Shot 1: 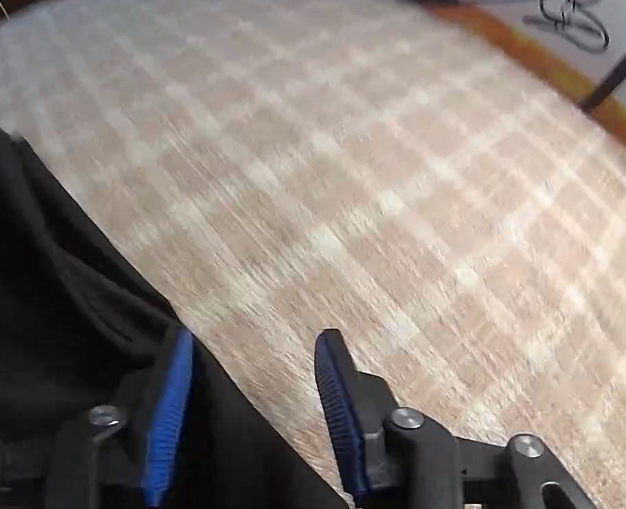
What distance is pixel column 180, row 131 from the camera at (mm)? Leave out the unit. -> 234
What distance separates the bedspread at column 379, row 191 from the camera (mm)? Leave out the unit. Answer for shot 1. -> 212
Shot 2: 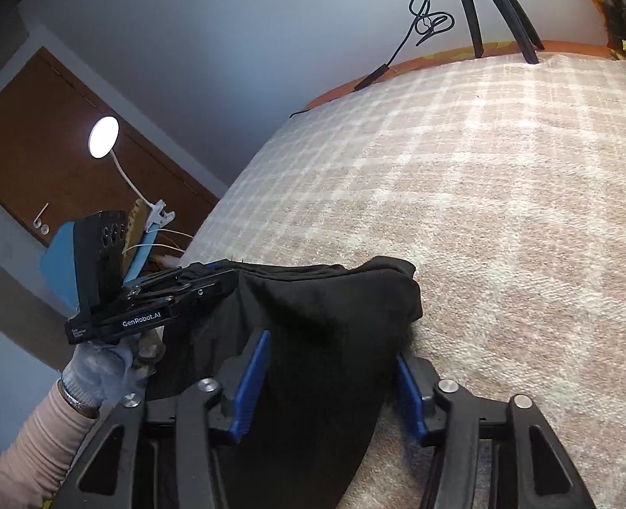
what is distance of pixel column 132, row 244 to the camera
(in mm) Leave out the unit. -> 623
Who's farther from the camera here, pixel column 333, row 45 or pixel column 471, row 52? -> pixel column 333, row 45
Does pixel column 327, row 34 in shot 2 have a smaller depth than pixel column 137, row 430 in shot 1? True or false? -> False
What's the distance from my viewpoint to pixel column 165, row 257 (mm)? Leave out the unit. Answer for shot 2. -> 826
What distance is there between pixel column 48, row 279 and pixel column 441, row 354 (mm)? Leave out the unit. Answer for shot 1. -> 161
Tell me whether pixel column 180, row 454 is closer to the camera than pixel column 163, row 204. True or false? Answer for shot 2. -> True
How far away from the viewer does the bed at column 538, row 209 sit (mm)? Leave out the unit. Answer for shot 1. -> 206
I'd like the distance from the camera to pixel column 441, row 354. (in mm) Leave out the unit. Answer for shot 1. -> 162
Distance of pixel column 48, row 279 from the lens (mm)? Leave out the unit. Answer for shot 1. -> 147
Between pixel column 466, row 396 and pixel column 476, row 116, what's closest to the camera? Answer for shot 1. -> pixel column 466, row 396
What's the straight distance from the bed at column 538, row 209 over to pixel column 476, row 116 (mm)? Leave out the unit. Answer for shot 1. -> 80
